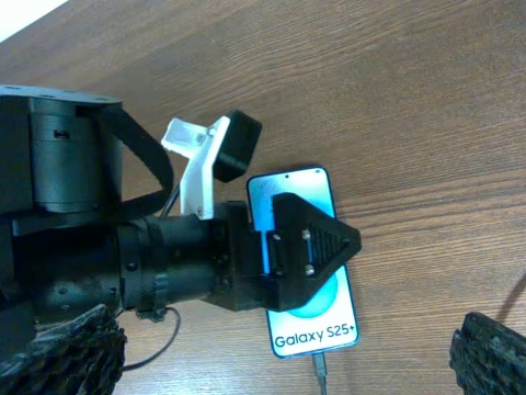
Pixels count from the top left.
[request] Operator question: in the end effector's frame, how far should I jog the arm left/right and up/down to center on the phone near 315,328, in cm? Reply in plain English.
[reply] To center the phone near 315,328 on the tool axis, the gripper moves 2 cm right and 15 cm down.
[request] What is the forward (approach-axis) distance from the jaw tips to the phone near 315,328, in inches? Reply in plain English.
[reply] For the fingertips to be even with the phone near 315,328, the arm must advance 6 in.
